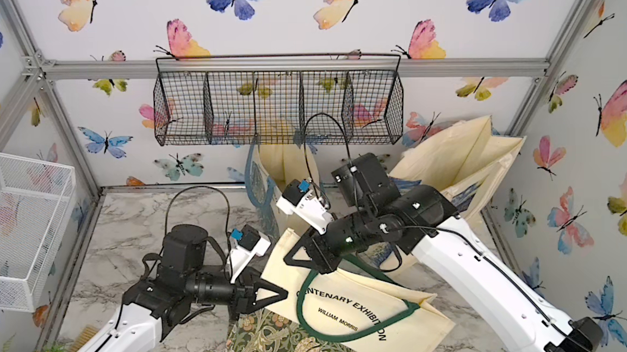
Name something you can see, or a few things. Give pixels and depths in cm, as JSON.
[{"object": "cream bag starry night print", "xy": [468, 153], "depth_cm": 107.2}]
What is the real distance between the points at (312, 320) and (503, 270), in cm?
35.1
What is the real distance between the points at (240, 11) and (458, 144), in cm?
59.8
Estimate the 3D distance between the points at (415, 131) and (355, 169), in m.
0.657
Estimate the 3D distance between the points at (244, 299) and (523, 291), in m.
0.379
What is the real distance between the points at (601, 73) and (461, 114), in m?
0.285
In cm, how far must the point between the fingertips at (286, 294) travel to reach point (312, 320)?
7.9
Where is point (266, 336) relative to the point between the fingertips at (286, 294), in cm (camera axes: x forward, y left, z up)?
0.6, 3.4, -7.5
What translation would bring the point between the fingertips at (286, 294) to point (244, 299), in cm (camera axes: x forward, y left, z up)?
-6.6, 6.9, 0.4
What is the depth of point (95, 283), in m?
1.034
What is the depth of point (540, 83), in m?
0.972
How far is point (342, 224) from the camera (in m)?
0.620
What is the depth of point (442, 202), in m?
0.524
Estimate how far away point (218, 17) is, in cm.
89.0
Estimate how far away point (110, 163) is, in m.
1.182
